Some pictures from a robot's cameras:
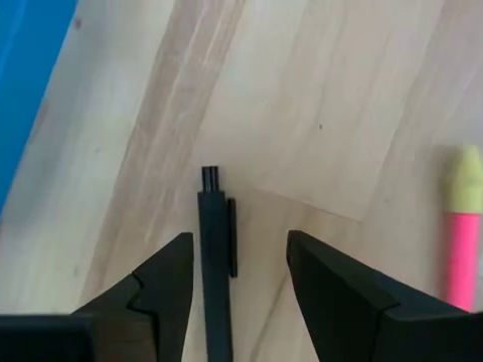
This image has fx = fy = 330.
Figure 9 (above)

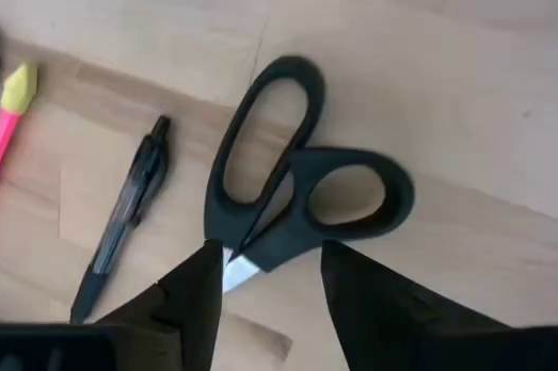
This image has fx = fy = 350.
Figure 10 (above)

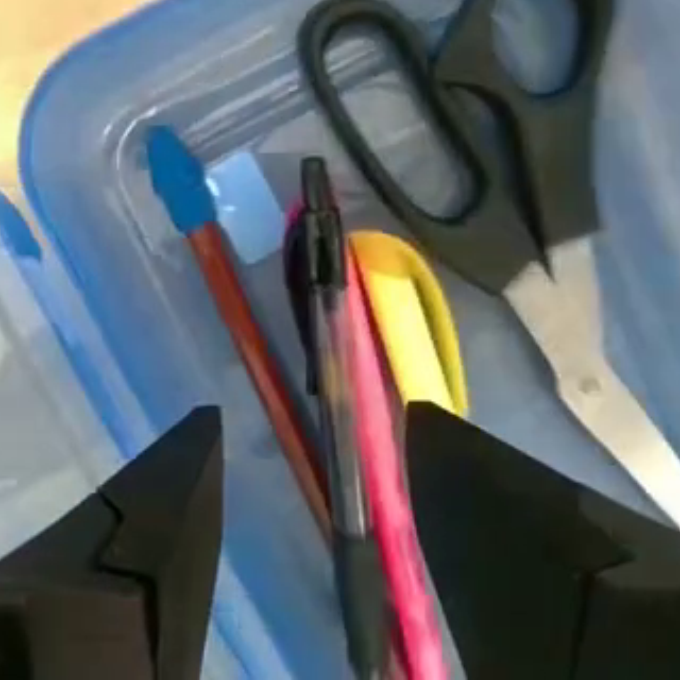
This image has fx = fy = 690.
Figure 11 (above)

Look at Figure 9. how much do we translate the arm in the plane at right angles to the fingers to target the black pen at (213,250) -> 0.008 m left and 0.007 m down
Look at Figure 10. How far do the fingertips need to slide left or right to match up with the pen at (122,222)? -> 0.063 m left
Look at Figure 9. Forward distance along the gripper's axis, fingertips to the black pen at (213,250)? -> 0.006 m
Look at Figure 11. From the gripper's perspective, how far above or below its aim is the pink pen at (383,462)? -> 0.034 m down
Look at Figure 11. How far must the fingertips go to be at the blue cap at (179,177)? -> 0.075 m
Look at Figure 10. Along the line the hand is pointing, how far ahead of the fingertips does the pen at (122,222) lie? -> 0.047 m
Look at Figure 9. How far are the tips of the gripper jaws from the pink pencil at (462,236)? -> 0.081 m
